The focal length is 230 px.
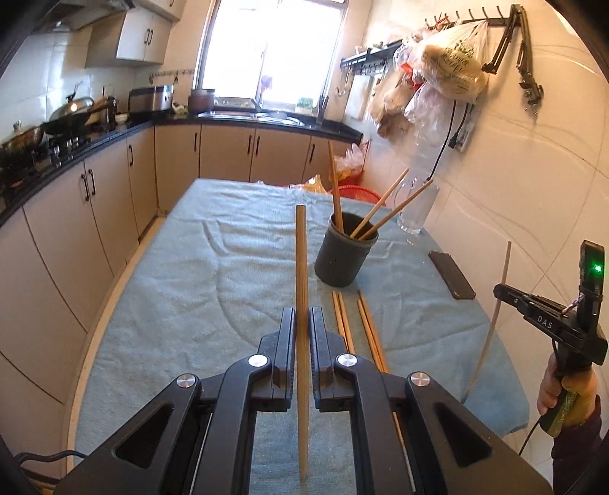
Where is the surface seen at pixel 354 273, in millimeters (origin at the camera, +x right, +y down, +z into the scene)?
(84, 33, 376)

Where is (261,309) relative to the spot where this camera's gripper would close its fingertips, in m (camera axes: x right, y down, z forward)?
(-0.057, 0.043, 0.184)

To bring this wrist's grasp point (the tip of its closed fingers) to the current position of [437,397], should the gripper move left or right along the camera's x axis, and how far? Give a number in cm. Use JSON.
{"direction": "right", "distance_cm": 4.1}

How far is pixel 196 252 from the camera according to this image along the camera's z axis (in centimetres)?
37.3

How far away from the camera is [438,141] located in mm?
679

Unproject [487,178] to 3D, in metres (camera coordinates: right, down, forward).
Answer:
(0.557, -0.228, 0.517)

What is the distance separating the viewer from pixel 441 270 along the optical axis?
1.608ft

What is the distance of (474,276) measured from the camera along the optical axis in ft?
1.853

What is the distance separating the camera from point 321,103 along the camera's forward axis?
1.671m

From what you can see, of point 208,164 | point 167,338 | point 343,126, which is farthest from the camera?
point 343,126

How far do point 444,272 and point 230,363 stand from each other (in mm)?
495

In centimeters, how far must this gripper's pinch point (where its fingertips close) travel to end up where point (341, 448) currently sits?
18.3

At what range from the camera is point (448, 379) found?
0.266 m

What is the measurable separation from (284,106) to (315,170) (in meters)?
0.790

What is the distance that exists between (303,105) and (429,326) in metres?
1.989

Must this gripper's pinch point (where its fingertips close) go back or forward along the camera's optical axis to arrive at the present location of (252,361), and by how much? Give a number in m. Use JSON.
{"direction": "back", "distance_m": 0.053}

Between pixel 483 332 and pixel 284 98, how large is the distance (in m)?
2.116

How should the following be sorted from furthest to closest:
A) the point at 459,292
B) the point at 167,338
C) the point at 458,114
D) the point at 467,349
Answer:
1. the point at 458,114
2. the point at 459,292
3. the point at 467,349
4. the point at 167,338

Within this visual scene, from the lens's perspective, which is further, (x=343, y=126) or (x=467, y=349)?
(x=343, y=126)

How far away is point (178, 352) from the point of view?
0.231 m

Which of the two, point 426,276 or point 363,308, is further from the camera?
point 426,276

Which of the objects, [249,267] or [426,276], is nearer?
[249,267]

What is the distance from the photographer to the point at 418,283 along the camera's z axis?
0.442 meters

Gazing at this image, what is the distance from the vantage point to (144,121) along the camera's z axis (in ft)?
3.587

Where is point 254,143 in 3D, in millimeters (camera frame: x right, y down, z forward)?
(-318, -715, 1386)

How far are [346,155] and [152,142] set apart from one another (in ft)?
4.275

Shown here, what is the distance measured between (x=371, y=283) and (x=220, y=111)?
187.7 cm
